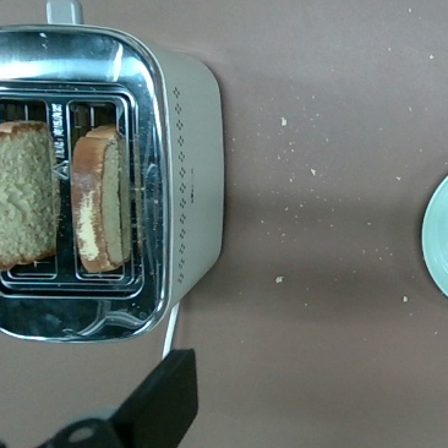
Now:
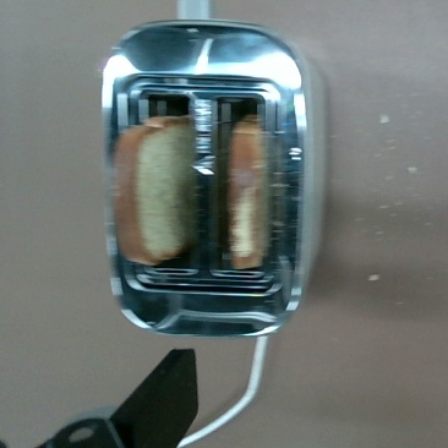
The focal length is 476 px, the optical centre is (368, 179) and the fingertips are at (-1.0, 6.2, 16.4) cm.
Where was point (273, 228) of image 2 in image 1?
[134, 231]
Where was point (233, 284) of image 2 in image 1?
[96, 288]
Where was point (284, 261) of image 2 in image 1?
[147, 264]
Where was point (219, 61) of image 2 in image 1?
[72, 66]
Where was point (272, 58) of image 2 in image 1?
[125, 63]
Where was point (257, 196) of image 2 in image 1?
[97, 199]
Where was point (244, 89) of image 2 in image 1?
[99, 94]
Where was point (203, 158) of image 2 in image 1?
[61, 163]
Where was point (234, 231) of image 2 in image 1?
[80, 234]
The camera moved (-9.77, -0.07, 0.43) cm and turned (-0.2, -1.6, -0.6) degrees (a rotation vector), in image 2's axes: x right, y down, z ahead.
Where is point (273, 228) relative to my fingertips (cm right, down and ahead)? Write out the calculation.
In image 1: (134, 231)
Lens distortion: small
Corrected for the turn = (134, 231) rotated by (0.2, 1.6, 0.6) degrees = (150, 226)
Parallax in x = 150 - 273 = -123 px
Pixels from centre = 150 - 368 = -218 px
Depth = (focal length · move right - pixels from centre · move ahead) / parallax = (476 · (-9.77) - (-218) · 0.43) / (-123) = (-4650.52 - (-93.74)) / (-123) = -4556.78 / (-123) = 37.0 cm
Right of the camera = (x - centre x) · depth / focal length = (273 - 368) · 37.0 / 476 = -7.4 cm
Down from the camera = (y - centre y) · depth / focal length = (228 - 179) · 37.0 / 476 = 3.8 cm
From the fingertips = (right, down, depth) - fingertips = (-7.4, 3.8, 37.0) - (-1.0, 6.2, 16.4) = (-6.4, -2.4, 20.6) cm
Is that point where the fingertips would close? no
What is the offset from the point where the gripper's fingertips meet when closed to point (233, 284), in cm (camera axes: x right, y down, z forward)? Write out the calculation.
In image 1: (96, 288)
Lens distortion: small
Corrected for the turn = (96, 288) rotated by (0.2, 1.6, 0.6) degrees = (112, 282)
Parallax in x = 112 - 233 = -121 px
Pixels from centre = 112 - 368 = -256 px
Depth = (focal length · move right - pixels from centre · move ahead) / parallax = (476 · (-9.77) - (-256) · 0.43) / (-121) = (-4650.52 - (-110.08)) / (-121) = -4540.44 / (-121) = 37.5 cm
Right of the camera = (x - centre x) · depth / focal length = (233 - 368) · 37.5 / 476 = -10.6 cm
Down from the camera = (y - centre y) · depth / focal length = (284 - 179) · 37.5 / 476 = 8.3 cm
From the fingertips = (right, down, depth) - fingertips = (-10.6, 8.3, 37.5) - (-1.0, 6.2, 16.4) = (-9.6, 2.1, 21.1) cm
Is that point where the fingertips would close? no
